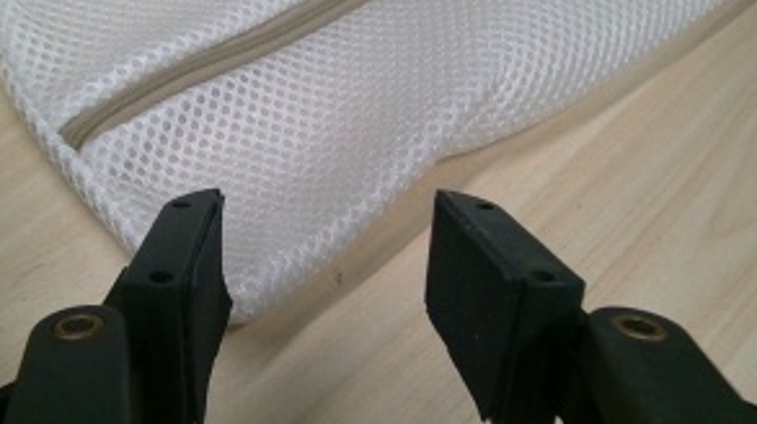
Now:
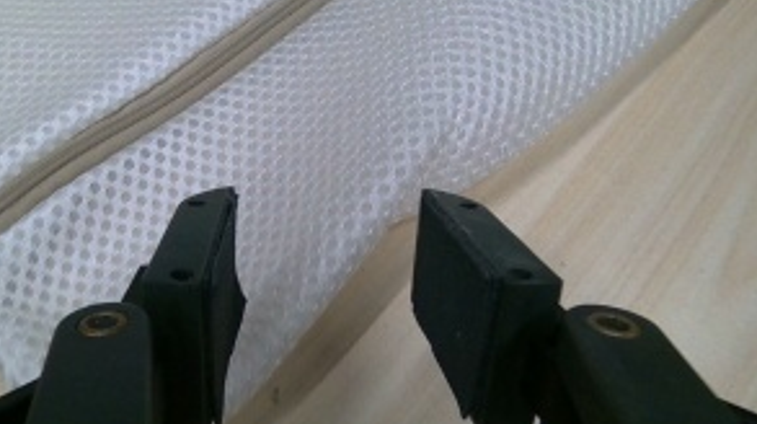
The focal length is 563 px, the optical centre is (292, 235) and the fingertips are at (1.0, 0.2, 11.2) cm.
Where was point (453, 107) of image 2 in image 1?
[504, 64]
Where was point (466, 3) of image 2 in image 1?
out of view
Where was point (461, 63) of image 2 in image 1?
[512, 32]
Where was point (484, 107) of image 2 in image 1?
[528, 68]
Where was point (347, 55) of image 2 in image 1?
[415, 22]
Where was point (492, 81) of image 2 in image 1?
[536, 49]
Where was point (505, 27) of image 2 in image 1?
[548, 10]
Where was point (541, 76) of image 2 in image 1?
[575, 52]
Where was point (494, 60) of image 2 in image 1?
[539, 34]
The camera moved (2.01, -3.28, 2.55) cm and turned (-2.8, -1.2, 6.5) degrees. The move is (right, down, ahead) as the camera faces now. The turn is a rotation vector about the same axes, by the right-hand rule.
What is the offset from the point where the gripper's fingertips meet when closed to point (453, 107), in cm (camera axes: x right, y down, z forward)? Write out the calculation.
Same point in image 1: (504, 64)
Lens distortion: small
Corrected for the turn = (504, 64) rotated by (2.8, 1.2, -6.5) degrees = (498, 8)
Parallax in y = 8 - 107 = -99 px
Pixels from centre = 8 - 235 = -227 px
Depth = (focal length * move down - pixels from centre * move ahead) / parallax = (563 * (-3.28) - (-227) * 2.55) / (-99) = (-1846.64 - (-578.85)) / (-99) = -1267.79 / (-99) = 12.8 cm
Right of the camera = (x - centre x) * depth / focal length = (453 - 292) * 12.8 / 563 = 3.7 cm
Down from the camera = (y - centre y) * depth / focal length = (107 - 235) * 12.8 / 563 = -2.9 cm
Offset = (right, down, depth) - fingertips = (3.7, -2.9, 12.8) - (1.0, 0.2, 11.2) = (2.7, -3.1, 1.6) cm
Between the fingers? no
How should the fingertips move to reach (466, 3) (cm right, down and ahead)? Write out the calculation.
Same point in image 1: out of view, so can't triangulate
Estimated depth: about 15.1 cm
Right of the camera = (x - centre x) * depth / focal length = (466 - 292) * 15.1 / 563 = 4.7 cm
Down from the camera = (y - centre y) * depth / focal length = (3 - 235) * 15.1 / 563 = -6.2 cm
Offset = (right, down, depth) - fingertips = (4.7, -6.2, 15.1) - (1.0, 0.2, 11.2) = (3.7, -6.4, 3.9) cm
Between the fingers? no
